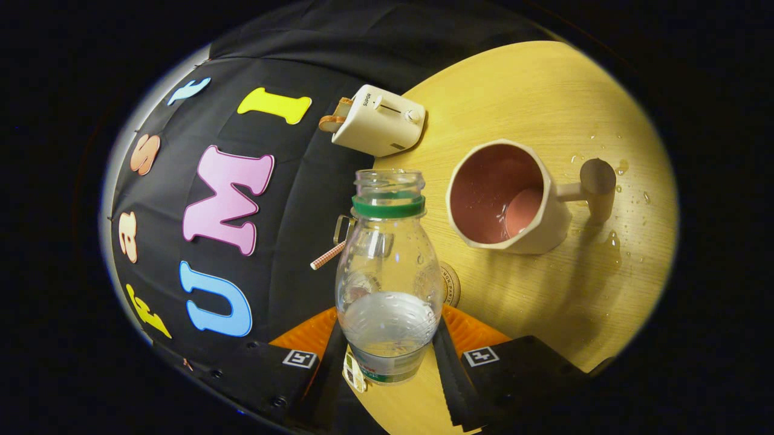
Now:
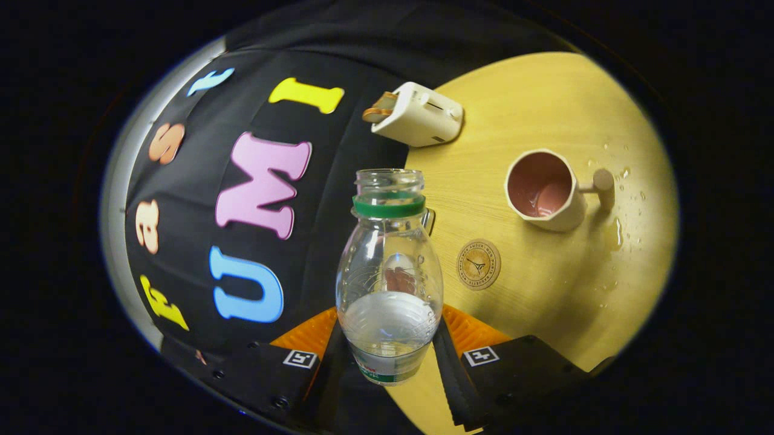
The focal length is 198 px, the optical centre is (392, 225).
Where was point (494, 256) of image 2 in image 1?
[452, 281]
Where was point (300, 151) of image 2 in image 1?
[263, 165]
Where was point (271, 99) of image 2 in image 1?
[239, 110]
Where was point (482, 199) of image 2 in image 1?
[441, 213]
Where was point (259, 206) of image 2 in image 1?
[222, 222]
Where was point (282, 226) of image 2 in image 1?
[244, 242]
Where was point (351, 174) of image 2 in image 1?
[315, 187]
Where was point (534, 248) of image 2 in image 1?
[502, 272]
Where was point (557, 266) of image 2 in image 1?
[530, 296]
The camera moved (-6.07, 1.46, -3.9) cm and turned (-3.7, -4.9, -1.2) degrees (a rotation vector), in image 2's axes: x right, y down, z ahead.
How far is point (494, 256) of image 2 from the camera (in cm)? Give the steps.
In image 1: (452, 281)
Lens distortion: too large to triangulate
Depth ~ 27.8 cm
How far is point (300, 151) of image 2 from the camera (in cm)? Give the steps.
In image 1: (263, 165)
Lens distortion: too large to triangulate
Depth ~ 57.2 cm
